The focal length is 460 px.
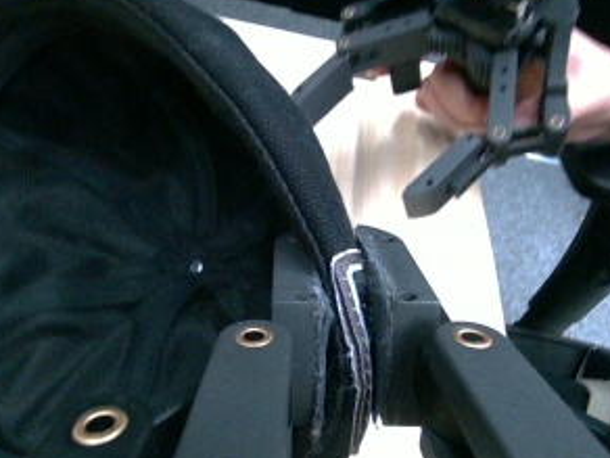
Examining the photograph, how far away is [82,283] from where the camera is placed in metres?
0.185

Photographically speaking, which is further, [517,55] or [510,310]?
[510,310]

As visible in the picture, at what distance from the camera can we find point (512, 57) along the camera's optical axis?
0.676 feet

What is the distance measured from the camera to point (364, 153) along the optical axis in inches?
11.98

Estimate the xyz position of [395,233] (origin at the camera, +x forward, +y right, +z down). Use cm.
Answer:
(27.3, 5.4, 0.3)

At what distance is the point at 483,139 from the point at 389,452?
0.144 meters

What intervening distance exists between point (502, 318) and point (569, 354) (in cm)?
28.9

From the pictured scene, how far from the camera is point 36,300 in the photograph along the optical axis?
18.2 cm

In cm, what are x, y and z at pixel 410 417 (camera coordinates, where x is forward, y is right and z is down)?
(8.1, 1.9, 3.4)

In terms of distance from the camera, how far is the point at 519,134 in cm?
19.9

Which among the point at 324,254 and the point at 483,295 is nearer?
the point at 324,254

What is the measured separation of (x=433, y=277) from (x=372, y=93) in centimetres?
15.4

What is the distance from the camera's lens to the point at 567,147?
1.105 ft

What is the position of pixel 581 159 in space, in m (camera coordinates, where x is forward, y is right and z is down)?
(0.327, 0.198, -0.049)

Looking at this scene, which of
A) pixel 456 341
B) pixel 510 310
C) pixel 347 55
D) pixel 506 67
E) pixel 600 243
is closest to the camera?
pixel 456 341

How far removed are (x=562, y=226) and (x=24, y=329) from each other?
1387 mm

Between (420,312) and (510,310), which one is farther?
(510,310)

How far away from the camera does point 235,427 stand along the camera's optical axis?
0.054 meters

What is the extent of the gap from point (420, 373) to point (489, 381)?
1.6 centimetres

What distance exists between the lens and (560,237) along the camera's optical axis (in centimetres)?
125.8

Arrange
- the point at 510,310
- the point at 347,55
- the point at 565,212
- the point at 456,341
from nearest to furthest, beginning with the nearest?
the point at 456,341
the point at 347,55
the point at 510,310
the point at 565,212

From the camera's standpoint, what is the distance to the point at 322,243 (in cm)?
8.7

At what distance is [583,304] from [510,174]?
0.968m
